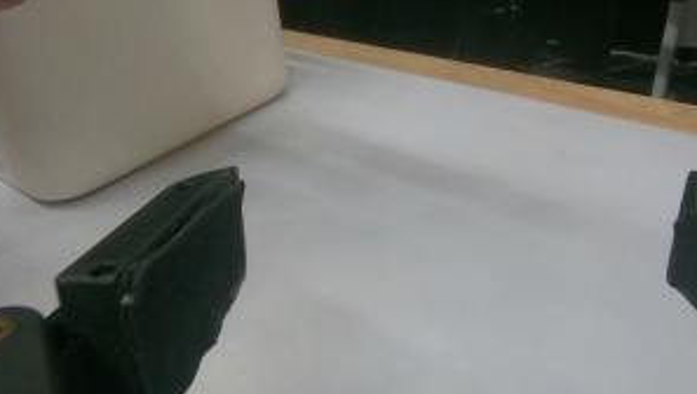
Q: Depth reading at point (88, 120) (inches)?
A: 14.4 inches or so.
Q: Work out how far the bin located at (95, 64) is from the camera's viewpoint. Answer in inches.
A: 13.9 inches, roughly.
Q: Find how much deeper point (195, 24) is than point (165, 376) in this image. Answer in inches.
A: Depth difference is 12.7 inches.
